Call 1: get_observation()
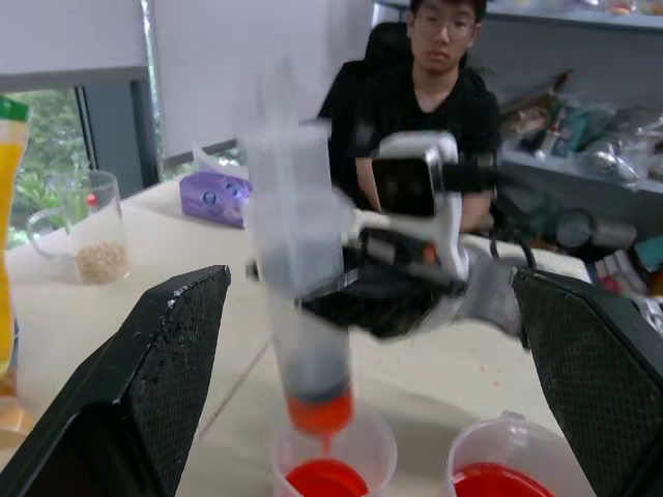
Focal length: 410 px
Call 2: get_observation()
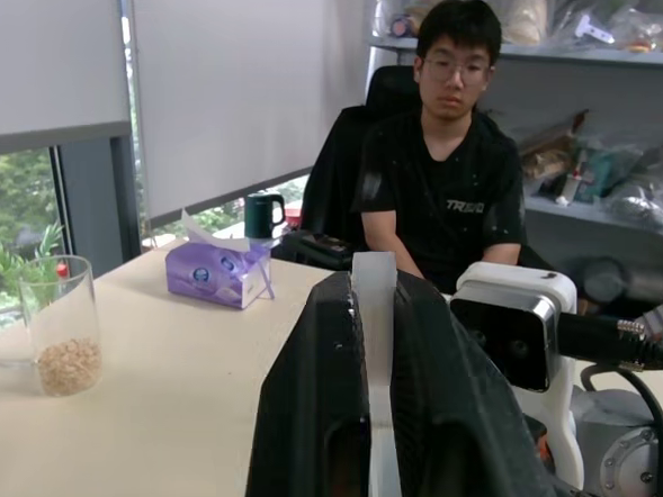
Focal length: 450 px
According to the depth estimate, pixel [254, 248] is 25 inches from the camera.
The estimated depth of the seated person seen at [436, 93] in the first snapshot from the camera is 42 inches.
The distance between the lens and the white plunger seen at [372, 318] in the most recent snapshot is 4 inches.
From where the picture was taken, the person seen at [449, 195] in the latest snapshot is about 42 inches away.
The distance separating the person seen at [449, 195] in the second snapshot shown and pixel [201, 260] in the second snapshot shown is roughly 27 inches.
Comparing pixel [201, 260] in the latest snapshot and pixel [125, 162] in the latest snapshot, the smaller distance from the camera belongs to pixel [201, 260] in the latest snapshot.
